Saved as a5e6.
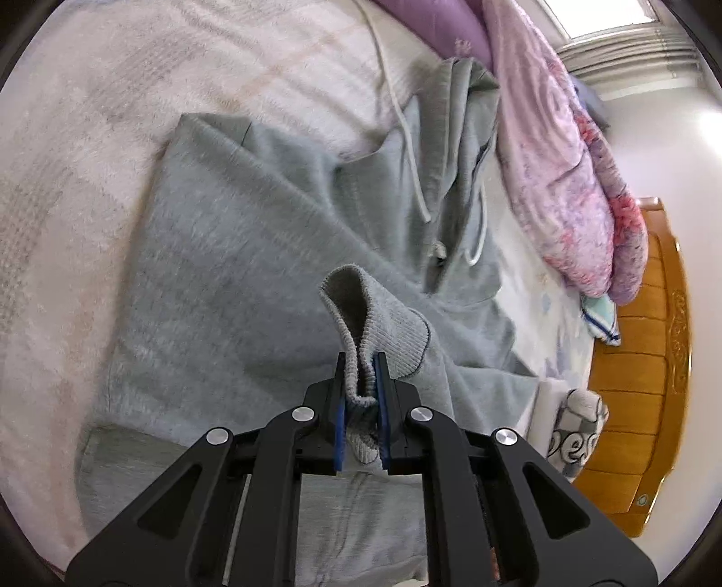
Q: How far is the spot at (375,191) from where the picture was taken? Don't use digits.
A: Twenty-two centimetres.
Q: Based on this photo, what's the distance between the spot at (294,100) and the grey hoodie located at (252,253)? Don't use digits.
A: Sixteen centimetres.
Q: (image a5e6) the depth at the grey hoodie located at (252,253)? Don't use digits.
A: Seventeen centimetres.
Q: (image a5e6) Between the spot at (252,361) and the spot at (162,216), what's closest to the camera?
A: The spot at (162,216).
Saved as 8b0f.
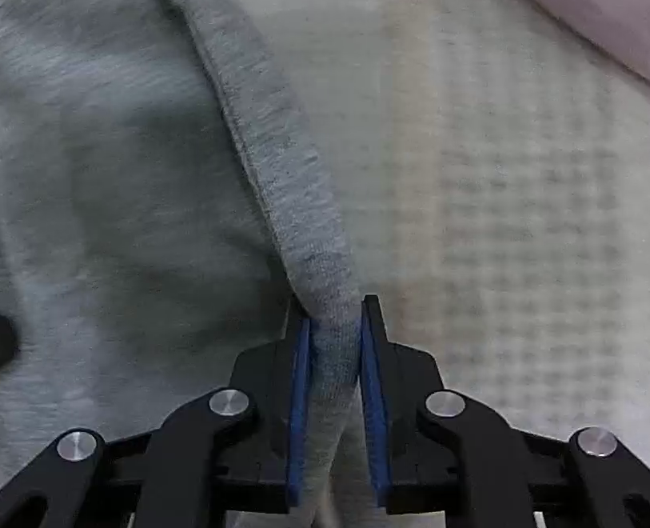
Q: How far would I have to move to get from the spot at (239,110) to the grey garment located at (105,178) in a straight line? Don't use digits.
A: Five centimetres.
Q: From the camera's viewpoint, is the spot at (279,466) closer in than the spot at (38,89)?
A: Yep.
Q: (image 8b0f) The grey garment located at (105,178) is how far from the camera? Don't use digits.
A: Fourteen centimetres.
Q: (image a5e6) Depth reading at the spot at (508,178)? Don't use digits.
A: Forty-three centimetres.
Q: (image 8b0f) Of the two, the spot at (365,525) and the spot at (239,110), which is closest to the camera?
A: The spot at (239,110).
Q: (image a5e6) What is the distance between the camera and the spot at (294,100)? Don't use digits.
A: Twenty-one centimetres.
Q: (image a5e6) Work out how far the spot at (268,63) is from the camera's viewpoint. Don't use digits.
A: Nineteen centimetres.
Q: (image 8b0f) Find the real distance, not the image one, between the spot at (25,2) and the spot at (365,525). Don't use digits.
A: Twenty-two centimetres.
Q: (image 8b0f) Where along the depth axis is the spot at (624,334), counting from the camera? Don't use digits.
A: Thirteen centimetres.
